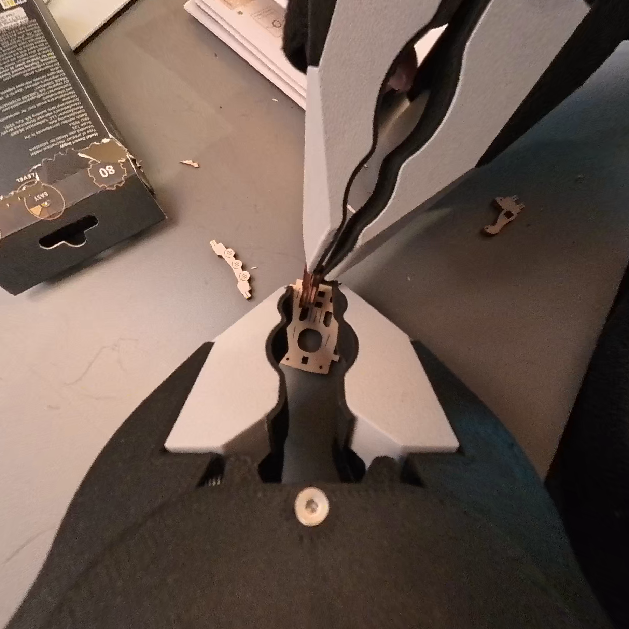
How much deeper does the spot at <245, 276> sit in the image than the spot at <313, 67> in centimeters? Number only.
8.1
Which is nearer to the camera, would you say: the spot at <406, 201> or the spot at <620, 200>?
spot at <406, 201>
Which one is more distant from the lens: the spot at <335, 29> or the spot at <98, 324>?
spot at <98, 324>
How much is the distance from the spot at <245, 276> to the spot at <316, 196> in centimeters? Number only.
7.6
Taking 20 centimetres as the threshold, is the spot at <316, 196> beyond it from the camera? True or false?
false
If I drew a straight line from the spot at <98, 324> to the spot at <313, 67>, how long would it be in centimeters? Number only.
16.0
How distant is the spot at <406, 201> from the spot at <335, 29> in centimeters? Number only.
4.9
